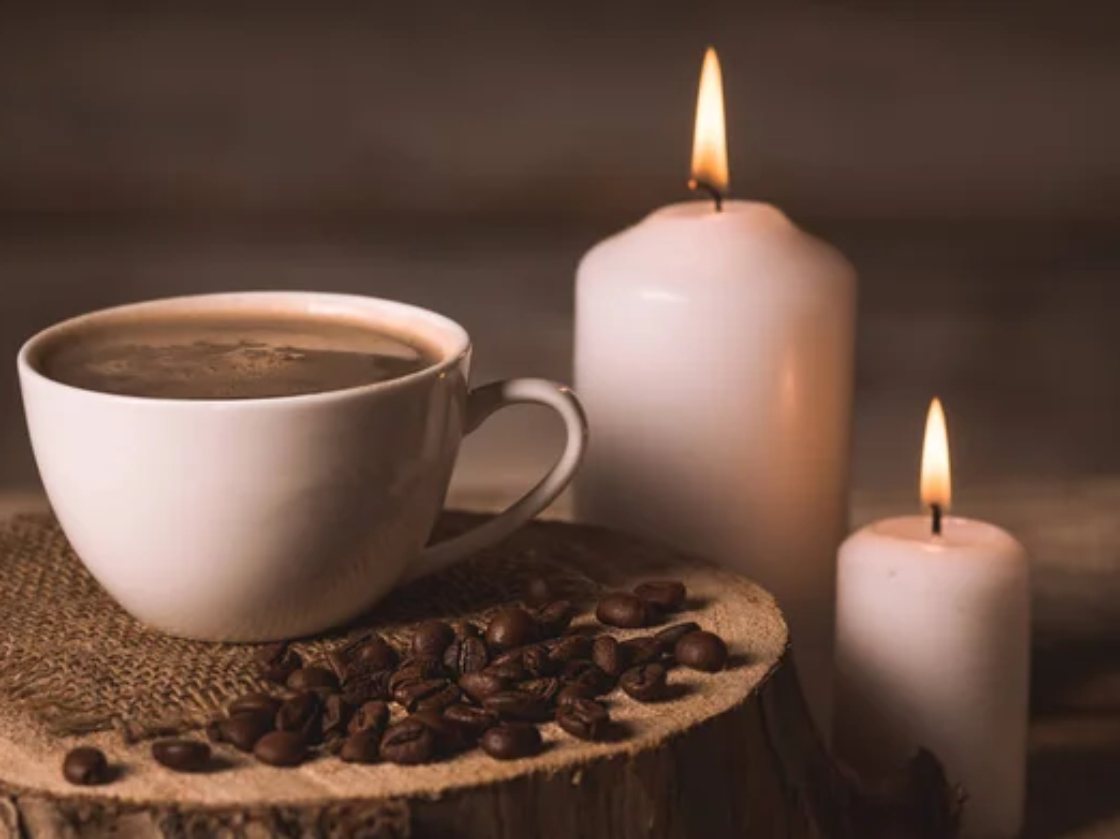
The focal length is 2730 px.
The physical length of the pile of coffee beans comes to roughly 133 mm.
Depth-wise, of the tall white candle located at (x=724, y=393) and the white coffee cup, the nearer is the white coffee cup.
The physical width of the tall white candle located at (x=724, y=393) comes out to 66 mm.
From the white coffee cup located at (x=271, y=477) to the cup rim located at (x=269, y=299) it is 85 mm.
